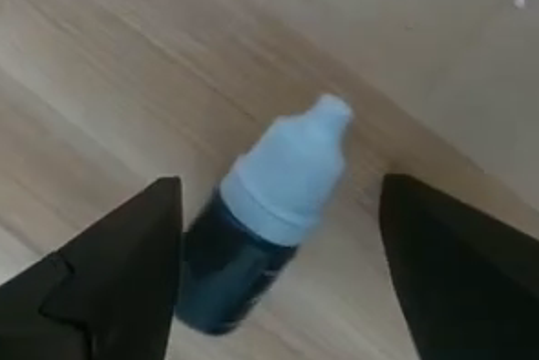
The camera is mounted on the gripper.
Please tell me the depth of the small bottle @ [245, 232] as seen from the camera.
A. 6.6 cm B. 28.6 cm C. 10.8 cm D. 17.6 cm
C. 10.8 cm
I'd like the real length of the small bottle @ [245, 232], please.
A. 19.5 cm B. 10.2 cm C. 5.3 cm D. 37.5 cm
C. 5.3 cm
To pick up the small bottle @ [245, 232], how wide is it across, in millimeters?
18 mm.
